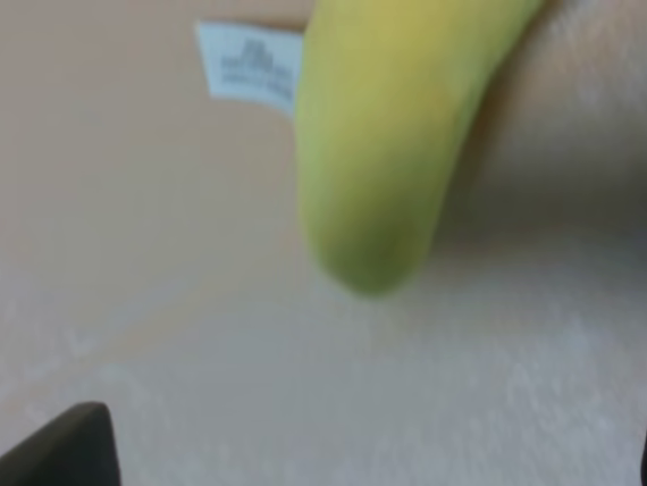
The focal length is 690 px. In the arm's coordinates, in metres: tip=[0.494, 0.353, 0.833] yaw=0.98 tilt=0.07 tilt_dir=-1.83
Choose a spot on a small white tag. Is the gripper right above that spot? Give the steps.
Small white tag: at (252, 63)
Where the gripper would land: (380, 250)
Offset right in the picture ≈ -0.036 m
Offset up in the picture ≈ 0.053 m
Picture right, in the arm's axes = (cos(yaw), sin(yaw)) = (cos(0.98), sin(0.98)) = (0.557, 0.830)
Picture up, in the arm's axes = (-sin(yaw), cos(yaw)) = (-0.830, 0.557)
Move = offset right × picture right + offset up × picture up = -0.036 × (0.557, 0.830) + 0.053 × (-0.830, 0.557) = (-0.064, 0.000) m
Goal = tip + move = (0.494, 0.353) + (-0.064, 0.000) = (0.430, 0.353) m
Distance to move = √((-0.064)² + 0.000²) = 0.064 m
Lined up (within 0.02 m)? 0.064 ≥ 0.02, so no
